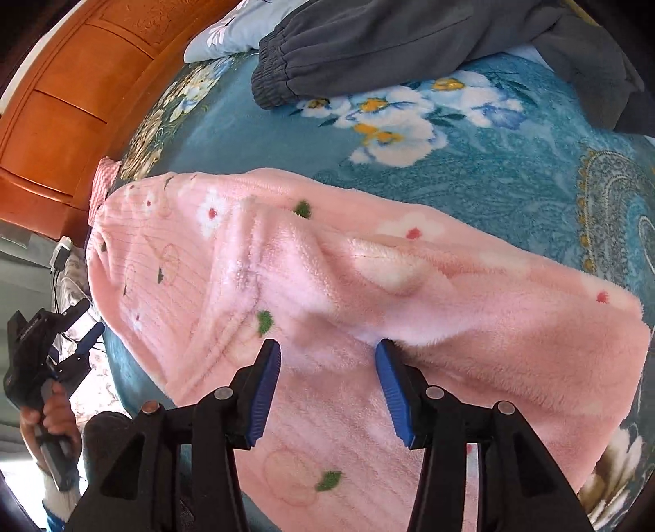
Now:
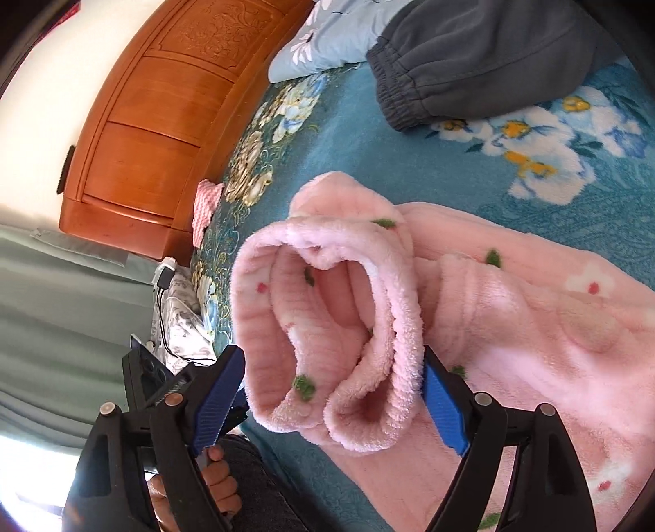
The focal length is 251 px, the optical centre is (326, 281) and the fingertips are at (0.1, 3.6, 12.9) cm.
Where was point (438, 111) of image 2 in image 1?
[301, 90]
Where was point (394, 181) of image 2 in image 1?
[249, 154]
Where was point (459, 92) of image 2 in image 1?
[324, 73]
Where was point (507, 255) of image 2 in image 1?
[316, 204]
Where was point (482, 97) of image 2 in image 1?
[347, 78]
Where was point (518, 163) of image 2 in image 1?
[366, 133]
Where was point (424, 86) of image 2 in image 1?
[292, 68]
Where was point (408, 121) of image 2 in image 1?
[274, 100]
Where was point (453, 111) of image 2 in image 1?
[316, 90]
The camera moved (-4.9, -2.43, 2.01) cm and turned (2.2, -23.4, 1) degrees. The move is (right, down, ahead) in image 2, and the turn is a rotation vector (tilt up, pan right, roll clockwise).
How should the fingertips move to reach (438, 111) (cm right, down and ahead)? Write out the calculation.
In image 1: (301, 90)
Lens distortion: too large to triangulate
Depth ≈ 17.1 cm
Right of the camera ≈ 10.1 cm
Down from the camera ≈ -15.3 cm
From the fingertips = (right, down, depth) - fingertips = (10.1, -15.3, 17.1) - (0.1, 3.6, 12.9) = (10.0, -18.9, 4.2) cm
Would closing now pinch that exact spot? no
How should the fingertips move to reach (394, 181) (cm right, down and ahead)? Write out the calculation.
In image 1: (249, 154)
Lens distortion: too large to triangulate
Depth ≈ 22.8 cm
Right of the camera ≈ 6.7 cm
Down from the camera ≈ -9.8 cm
From the fingertips = (right, down, depth) - fingertips = (6.7, -9.8, 22.8) - (0.1, 3.6, 12.9) = (6.6, -13.4, 9.9) cm
Would closing now pinch that exact spot? no
